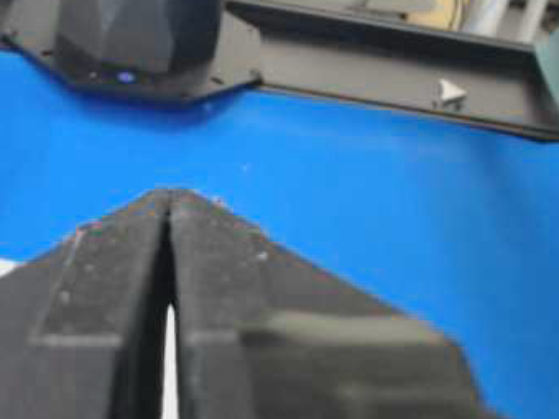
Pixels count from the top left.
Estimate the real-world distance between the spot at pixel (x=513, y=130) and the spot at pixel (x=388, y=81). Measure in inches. 5 in
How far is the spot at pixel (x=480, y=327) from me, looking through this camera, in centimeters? 63 cm
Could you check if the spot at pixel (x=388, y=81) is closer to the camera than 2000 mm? Yes
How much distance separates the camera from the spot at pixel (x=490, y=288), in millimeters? 665 mm
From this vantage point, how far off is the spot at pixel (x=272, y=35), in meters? 0.95 m
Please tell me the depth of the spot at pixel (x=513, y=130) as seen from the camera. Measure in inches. 34 in
